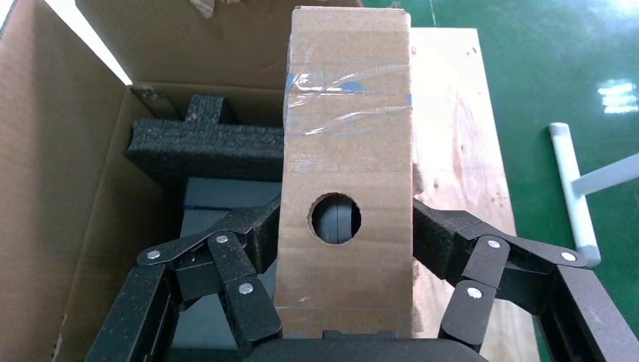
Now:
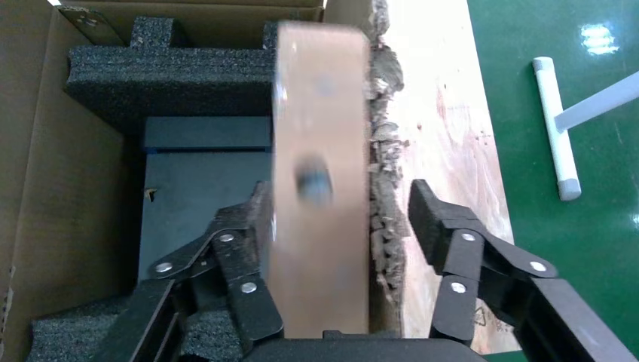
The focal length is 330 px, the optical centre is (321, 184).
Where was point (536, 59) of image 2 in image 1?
[552, 124]
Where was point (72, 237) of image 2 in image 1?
[113, 285]
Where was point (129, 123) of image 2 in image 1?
[172, 180]
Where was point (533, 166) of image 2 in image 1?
[549, 229]
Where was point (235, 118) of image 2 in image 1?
[267, 182]
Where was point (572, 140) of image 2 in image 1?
[590, 206]
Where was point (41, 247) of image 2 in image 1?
[88, 296]
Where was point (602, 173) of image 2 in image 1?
[623, 241]
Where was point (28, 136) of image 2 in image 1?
[93, 197]
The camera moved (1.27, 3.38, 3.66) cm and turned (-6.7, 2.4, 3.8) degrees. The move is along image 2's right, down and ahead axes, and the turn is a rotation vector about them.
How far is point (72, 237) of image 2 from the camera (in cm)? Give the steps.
In image 1: (113, 285)
Lens distortion: small
Without the rotation = (113, 285) rotated by (6.7, -2.4, -3.8) degrees = (106, 260)
Shift in x = 106 - 72 = 34 px
Pixels from centre = 106 - 321 = -215 px
Depth = (focal length * move right - pixels from centre * move ahead) / shift = (330 * 1.27 - (-215) * 3.66) / 34 = (419.1 - (-786.9)) / 34 = 1206 / 34 = 35.5 cm
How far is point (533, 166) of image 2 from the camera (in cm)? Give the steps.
In image 1: (549, 229)
Lens distortion: small
Without the rotation = (549, 229) rotated by (6.7, -2.4, -3.8) degrees = (529, 175)
Shift in y = 175 - 166 = 9 px, too small to triangulate
Depth ≈ 112.8 cm
